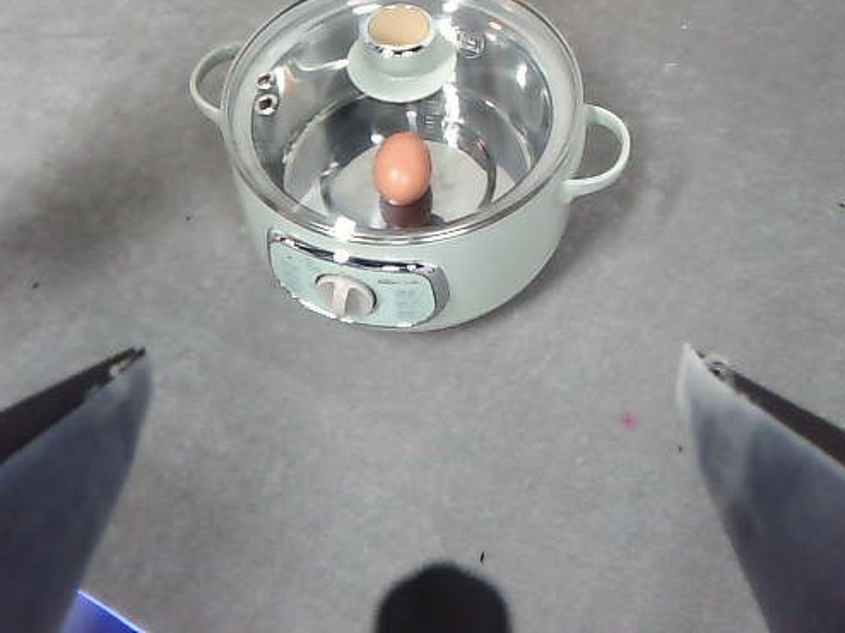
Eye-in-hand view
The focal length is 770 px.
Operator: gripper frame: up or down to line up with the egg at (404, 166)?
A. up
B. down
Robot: B
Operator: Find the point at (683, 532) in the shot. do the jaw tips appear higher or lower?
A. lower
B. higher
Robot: B
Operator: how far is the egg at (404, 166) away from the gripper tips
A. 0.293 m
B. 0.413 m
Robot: B
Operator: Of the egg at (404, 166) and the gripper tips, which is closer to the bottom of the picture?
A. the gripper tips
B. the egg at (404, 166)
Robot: A
